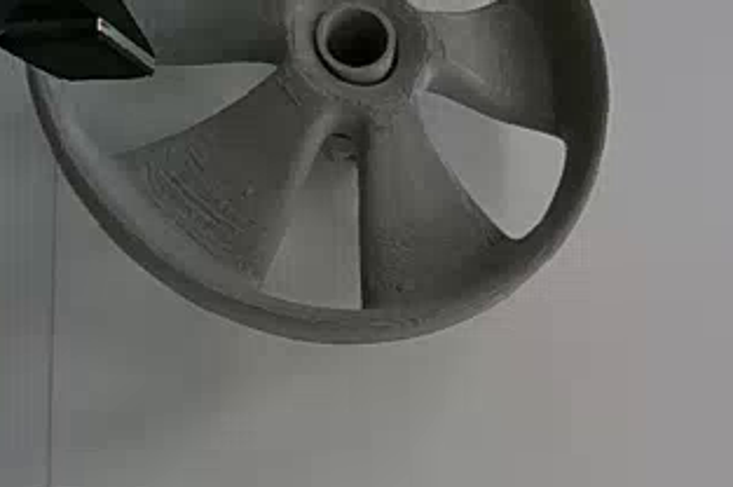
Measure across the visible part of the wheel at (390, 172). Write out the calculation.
Real size ≈ 24.9 cm
Endpoints: (66, 172), (593, 172)
Size in the image = 593 - 66 = 527 px
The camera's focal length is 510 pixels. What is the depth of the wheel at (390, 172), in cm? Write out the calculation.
Depth = focal length · real size / size in the image = 510 · 24.9 / 527 = 24.1 cm
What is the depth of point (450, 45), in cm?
26.6
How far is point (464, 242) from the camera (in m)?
0.270
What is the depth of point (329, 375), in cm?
33.1
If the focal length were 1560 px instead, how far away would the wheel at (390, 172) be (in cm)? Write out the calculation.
Depth = focal length · real size / size in the image = 1560 · 24.9 / 527 = 73.7 cm
